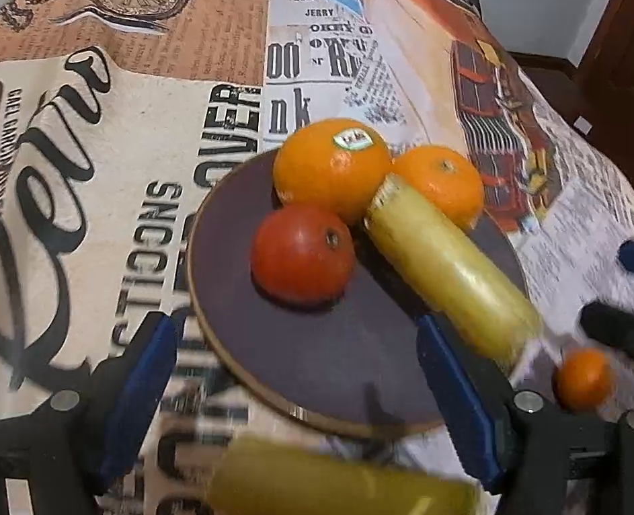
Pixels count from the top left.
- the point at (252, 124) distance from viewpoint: 30 cm.
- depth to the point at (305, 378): 18 cm.
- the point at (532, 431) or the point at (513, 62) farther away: The point at (513, 62).
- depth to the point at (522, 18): 148 cm.
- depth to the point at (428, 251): 19 cm.
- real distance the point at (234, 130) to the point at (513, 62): 38 cm.
